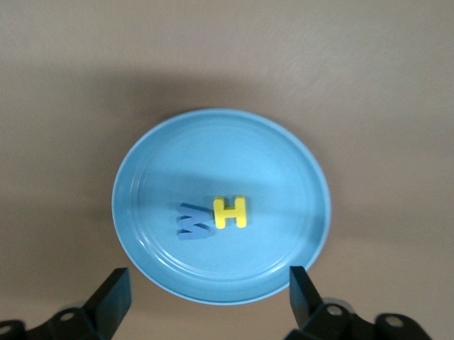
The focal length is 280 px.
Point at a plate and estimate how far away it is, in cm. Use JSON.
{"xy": [284, 163], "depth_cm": 24.7}
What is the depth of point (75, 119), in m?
0.250
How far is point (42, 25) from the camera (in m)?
0.226
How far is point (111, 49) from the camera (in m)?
0.230
